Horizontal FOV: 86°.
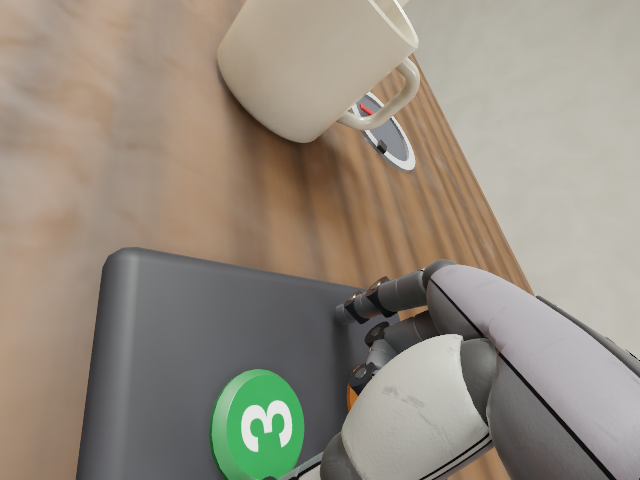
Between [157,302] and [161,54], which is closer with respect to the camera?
[157,302]

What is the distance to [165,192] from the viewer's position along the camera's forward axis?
15.8 centimetres

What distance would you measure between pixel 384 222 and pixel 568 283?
3316 mm

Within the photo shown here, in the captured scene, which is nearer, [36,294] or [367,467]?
[367,467]

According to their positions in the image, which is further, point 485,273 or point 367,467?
point 485,273

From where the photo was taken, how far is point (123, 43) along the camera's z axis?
0.603ft

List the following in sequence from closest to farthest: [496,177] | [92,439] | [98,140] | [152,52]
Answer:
[92,439], [98,140], [152,52], [496,177]

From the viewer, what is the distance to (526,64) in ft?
11.60

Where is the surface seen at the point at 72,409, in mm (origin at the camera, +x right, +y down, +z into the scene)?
(-73, 50, 101)

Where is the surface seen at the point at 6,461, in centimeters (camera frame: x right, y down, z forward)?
(-8.0, 5.6, 8.7)

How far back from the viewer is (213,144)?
0.20 m

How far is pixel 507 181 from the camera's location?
3.43 metres

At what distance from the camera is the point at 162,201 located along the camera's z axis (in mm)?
155

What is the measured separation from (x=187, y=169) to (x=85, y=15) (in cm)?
9.4

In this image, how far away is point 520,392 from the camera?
0.06 m

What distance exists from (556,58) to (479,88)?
2.394 ft

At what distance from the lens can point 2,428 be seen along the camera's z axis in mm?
90

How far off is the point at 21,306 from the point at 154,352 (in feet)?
0.13

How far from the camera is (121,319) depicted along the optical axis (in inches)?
4.47

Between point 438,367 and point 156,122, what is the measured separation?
171 millimetres

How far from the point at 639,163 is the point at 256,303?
12.075 feet

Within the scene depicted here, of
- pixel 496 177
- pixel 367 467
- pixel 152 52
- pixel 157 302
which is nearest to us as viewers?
pixel 367 467

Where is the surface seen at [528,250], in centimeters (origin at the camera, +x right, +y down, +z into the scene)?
(191.7, 9.7, 316.2)
